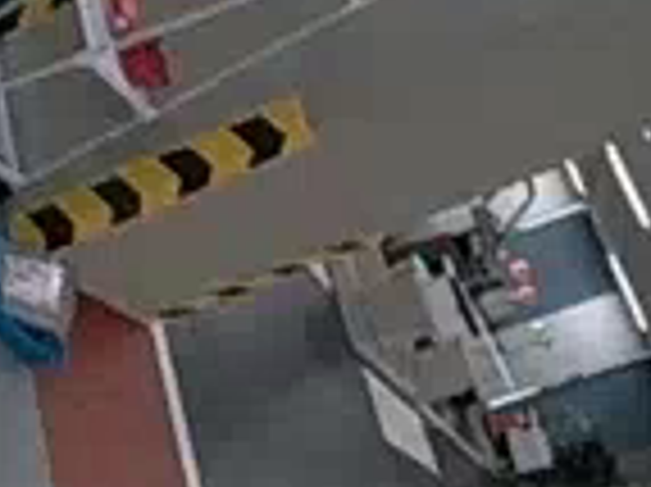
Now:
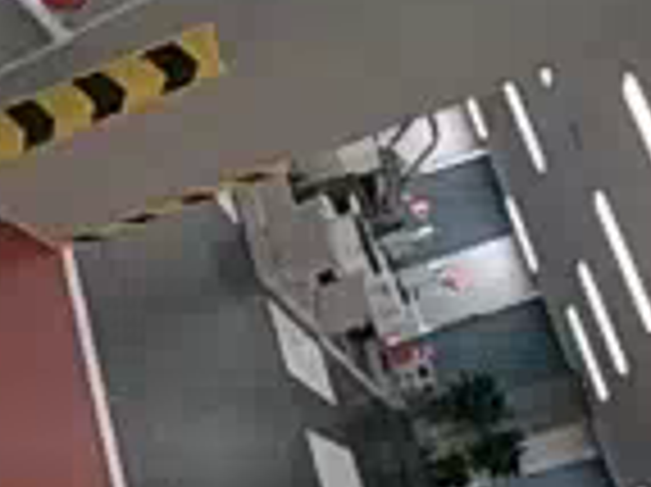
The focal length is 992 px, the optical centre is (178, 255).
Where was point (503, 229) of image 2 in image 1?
[607, 287]
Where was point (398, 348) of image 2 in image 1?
[501, 413]
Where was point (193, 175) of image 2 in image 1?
[283, 247]
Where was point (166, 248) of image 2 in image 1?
[257, 319]
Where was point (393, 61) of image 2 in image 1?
[487, 126]
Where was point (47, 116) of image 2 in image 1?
[134, 192]
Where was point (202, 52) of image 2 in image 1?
[289, 124]
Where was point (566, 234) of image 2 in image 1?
out of view
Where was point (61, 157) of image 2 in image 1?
[148, 232]
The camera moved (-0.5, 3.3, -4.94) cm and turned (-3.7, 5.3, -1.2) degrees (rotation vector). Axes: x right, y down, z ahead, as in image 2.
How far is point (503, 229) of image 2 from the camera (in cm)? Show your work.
Match in image 1: (607, 287)
Lens distortion: small
Without the rotation = (607, 287) rotated by (3.7, -5.3, 1.2) degrees = (502, 231)
Disparity in y = 231 - 229 = 2 px, too small to triangulate
Depth: about 1313.5 cm
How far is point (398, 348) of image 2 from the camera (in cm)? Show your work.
Match in image 1: (501, 413)
Lens distortion: small
Without the rotation = (501, 413) rotated by (3.7, -5.3, 1.2) degrees = (397, 350)
Disparity in y = 350 - 348 = 2 px, too small to triangulate
Depth: about 1334.9 cm
